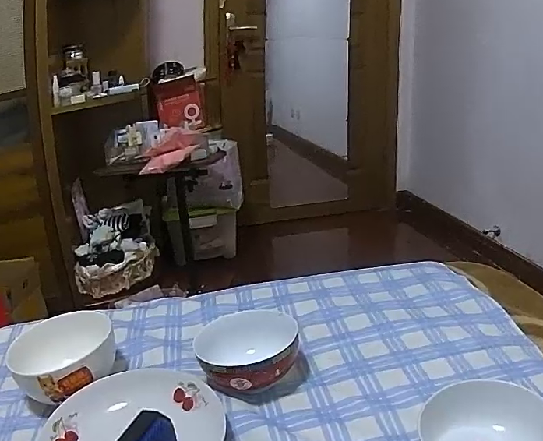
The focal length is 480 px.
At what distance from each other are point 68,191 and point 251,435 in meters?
1.38

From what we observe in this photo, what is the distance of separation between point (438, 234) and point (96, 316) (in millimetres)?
1823

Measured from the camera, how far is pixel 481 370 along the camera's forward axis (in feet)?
1.44

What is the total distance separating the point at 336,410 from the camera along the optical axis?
420 millimetres

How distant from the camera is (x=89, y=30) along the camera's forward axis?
1.56m

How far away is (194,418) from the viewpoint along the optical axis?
16.71 inches

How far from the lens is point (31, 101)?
1.37m

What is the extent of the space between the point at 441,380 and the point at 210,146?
48.70 inches

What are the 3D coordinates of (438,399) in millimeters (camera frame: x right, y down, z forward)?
(135, 147, 358)

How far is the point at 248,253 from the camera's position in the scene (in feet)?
6.58

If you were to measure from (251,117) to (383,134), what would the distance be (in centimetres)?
66.2

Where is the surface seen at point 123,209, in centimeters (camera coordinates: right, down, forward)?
(-54.1, -5.0, 169.1)

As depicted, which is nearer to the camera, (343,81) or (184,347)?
(184,347)

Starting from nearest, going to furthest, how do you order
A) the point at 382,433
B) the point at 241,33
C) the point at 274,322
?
the point at 382,433 → the point at 274,322 → the point at 241,33

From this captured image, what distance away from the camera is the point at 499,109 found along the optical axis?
1.60 meters

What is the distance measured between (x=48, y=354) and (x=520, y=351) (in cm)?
55.4

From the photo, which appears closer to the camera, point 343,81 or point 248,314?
point 248,314

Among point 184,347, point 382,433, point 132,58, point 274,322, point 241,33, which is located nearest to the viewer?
point 382,433

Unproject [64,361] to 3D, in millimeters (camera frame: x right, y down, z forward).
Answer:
(-256, 157, 523)

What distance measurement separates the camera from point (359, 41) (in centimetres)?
214.5

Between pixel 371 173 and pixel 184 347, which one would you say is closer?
pixel 184 347

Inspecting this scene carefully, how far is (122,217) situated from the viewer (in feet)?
5.30

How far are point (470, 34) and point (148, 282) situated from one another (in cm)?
151.4
